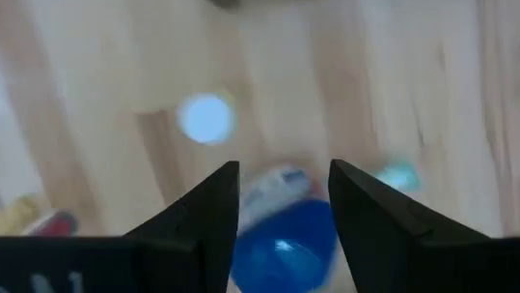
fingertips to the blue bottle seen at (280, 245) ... 5.5cm
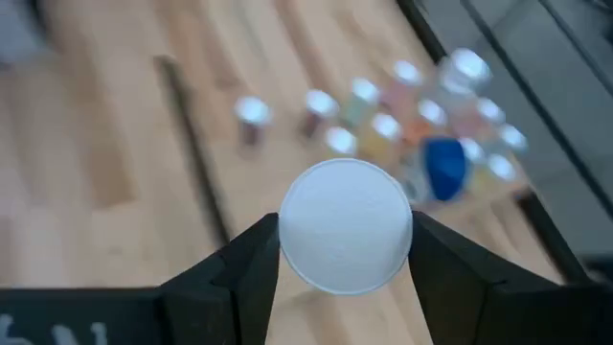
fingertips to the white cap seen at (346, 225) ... 1.0cm
